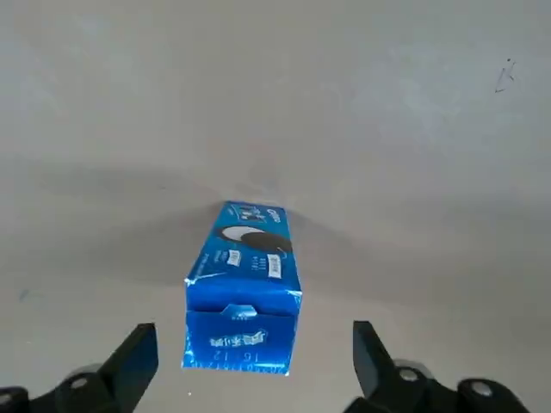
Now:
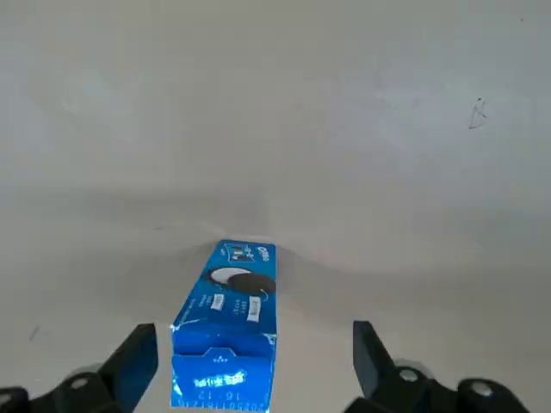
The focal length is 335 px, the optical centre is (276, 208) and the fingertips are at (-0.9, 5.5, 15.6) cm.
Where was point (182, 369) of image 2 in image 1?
[198, 327]
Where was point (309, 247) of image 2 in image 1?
[320, 212]
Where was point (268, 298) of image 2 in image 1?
[286, 256]
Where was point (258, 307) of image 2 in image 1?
[278, 264]
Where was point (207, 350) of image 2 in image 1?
[225, 307]
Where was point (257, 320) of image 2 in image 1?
[280, 276]
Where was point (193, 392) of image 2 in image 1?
[208, 353]
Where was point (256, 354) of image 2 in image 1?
[280, 312]
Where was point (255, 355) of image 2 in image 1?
[278, 313]
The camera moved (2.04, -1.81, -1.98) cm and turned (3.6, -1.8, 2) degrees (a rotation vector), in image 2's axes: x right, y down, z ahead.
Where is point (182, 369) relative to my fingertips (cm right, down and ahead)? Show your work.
Match in image 1: (198, 327)
Lens distortion: small
Without the rotation = (198, 327) rotated by (-3.6, 1.8, -2) degrees = (212, 353)
Disparity in x = 212 - 182 = 30 px
Pixels from centre = 212 - 276 = -64 px
Depth = (focal length * move right - pixels from centre * move ahead) / disparity = (335 * 2.04 - (-64) * (-1.98)) / 30 = (683.4 - 126.72) / 30 = 556.68 / 30 = 18.6 cm
Right of the camera = (x - centre x) * depth / focal length = (182 - 276) * 18.6 / 335 = -5.2 cm
Down from the camera = (y - centre y) * depth / focal length = (369 - 208) * 18.6 / 335 = 8.9 cm
Offset = (right, down, depth) - fingertips = (-5.2, 8.9, 18.6) - (-0.9, 5.5, 15.6) = (-4.3, 3.4, 3.0) cm
Between the fingers? no
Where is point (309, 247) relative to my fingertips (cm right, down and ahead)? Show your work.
Match in image 1: (320, 212)
Lens distortion: small
Without the rotation = (320, 212) rotated by (-3.6, 1.8, -2) degrees = (331, 231)
Disparity in x = 331 - 309 = 22 px
Pixels from centre = 331 - 276 = 55 px
Depth = (focal length * move right - pixels from centre * move ahead) / disparity = (335 * 2.04 - 55 * (-1.98)) / 22 = (683.4 - (-108.9)) / 22 = 792.3 / 22 = 36.0 cm
Right of the camera = (x - centre x) * depth / focal length = (309 - 276) * 36.0 / 335 = 3.5 cm
Down from the camera = (y - centre y) * depth / focal length = (247 - 208) * 36.0 / 335 = 4.2 cm
Offset = (right, down, depth) - fingertips = (3.5, 4.2, 36.0) - (-0.9, 5.5, 15.6) = (4.4, -1.3, 20.4) cm
Between the fingers? no
